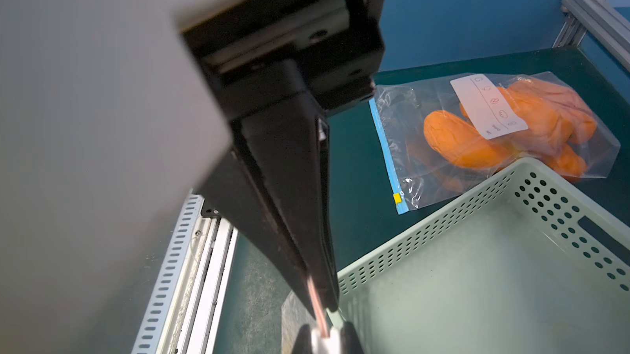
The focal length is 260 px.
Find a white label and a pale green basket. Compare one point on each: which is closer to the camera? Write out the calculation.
White label: pixel (494, 119), depth ~ 39.3 cm
Pale green basket: pixel (523, 315), depth ~ 33.5 cm
Comparison: 33.5 < 39.3
Answer: pale green basket
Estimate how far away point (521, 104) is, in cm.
39.1
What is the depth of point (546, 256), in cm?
36.7
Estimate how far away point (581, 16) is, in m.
0.54
